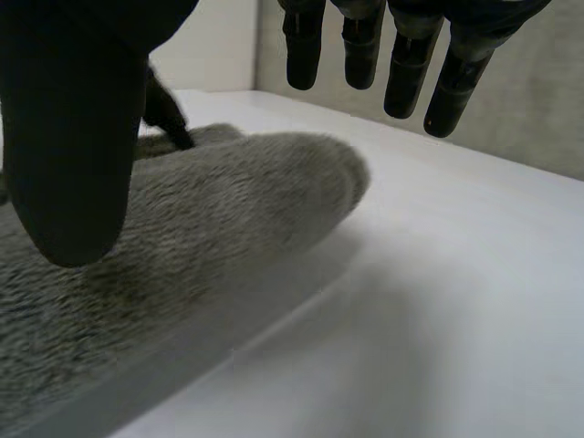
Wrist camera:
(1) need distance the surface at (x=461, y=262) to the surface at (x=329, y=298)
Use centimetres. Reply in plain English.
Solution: They're about 11.6 centimeters apart.
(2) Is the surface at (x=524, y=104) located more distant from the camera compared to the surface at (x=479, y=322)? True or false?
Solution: true
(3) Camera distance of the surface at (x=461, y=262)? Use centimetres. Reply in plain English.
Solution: The camera is 26.5 centimeters from the surface at (x=461, y=262).
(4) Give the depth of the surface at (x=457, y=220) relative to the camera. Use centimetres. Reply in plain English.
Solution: That's 32.8 centimeters.
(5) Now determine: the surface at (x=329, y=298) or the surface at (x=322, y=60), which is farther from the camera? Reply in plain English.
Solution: The surface at (x=322, y=60), it's more distant.
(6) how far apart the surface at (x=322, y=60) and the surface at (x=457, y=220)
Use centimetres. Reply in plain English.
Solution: 54.1 centimeters or so.
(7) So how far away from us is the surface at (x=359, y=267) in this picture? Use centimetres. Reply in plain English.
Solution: Estimated at 24.5 centimeters.
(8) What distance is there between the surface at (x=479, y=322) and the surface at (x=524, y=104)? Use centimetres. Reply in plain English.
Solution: It's about 46.4 centimeters.
